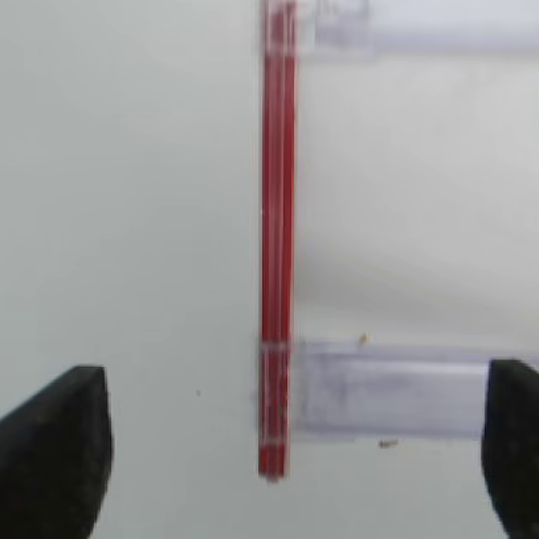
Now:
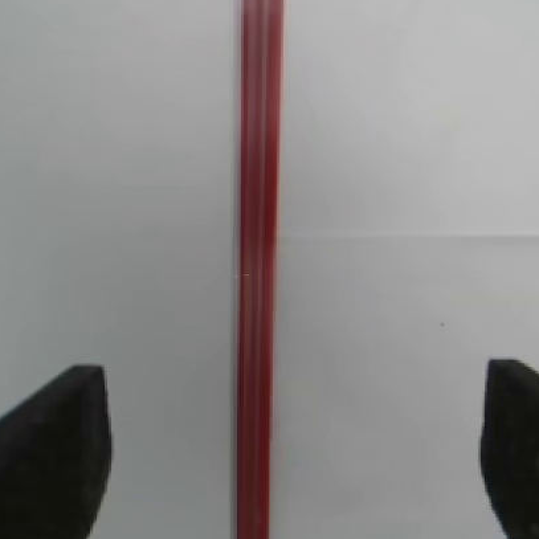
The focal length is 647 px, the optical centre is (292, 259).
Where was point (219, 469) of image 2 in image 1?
out of view
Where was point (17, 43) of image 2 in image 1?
out of view
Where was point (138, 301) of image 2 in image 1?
out of view
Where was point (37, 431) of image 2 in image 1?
on the gripper
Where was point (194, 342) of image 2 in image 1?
out of view
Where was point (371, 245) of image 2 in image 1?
out of view
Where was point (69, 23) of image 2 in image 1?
out of view
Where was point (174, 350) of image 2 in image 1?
out of view
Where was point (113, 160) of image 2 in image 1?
out of view
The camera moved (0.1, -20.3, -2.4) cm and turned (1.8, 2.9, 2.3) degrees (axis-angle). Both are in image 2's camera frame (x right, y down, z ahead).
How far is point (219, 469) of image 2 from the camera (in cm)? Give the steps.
Same point in image 1: out of view, so can't triangulate
Estimated depth ≈ 21.0 cm
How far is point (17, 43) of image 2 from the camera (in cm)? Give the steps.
Same point in image 1: out of view, so can't triangulate
Estimated depth ≈ 17.0 cm
